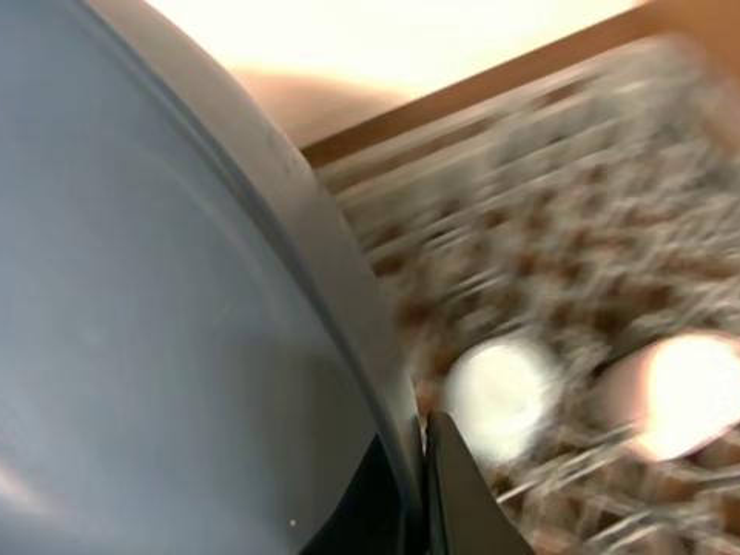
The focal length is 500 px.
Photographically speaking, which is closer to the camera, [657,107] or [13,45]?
[13,45]

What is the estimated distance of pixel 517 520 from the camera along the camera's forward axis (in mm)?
342

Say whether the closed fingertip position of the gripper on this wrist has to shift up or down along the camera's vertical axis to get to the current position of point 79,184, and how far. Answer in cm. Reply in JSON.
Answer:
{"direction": "up", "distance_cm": 5.2}

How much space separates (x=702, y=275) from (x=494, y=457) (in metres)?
0.239

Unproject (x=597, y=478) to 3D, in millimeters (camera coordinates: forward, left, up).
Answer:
(341, -160, -142)

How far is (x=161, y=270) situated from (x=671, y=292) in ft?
1.356

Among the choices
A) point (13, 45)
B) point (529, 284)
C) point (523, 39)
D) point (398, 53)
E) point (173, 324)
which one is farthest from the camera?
point (523, 39)

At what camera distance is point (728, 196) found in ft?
1.356

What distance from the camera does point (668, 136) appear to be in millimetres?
445

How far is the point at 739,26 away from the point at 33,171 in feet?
2.060

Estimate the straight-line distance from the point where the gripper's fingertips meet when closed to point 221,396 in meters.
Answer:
0.048

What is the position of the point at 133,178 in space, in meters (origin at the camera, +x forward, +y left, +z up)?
(0.097, 0.044, 0.019)

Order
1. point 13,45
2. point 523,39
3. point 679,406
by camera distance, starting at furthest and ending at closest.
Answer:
point 523,39
point 679,406
point 13,45

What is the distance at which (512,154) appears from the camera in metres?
0.460

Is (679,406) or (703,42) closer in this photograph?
(679,406)

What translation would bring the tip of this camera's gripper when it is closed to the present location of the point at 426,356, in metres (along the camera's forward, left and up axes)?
(0.319, -0.041, -0.031)

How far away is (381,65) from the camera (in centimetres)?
49.2

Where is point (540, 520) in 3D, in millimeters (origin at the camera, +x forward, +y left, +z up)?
(339, -119, -169)

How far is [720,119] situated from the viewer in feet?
1.317

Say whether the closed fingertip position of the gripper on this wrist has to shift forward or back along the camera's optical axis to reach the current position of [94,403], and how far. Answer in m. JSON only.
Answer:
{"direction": "forward", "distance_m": 0.032}

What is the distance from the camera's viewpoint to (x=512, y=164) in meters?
0.468

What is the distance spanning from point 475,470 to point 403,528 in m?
0.015

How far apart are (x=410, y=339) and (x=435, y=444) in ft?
1.130

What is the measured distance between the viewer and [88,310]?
116 mm

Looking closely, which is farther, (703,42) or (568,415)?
(703,42)

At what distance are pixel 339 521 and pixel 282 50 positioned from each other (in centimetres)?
44.6

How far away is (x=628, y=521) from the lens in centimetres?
32.7
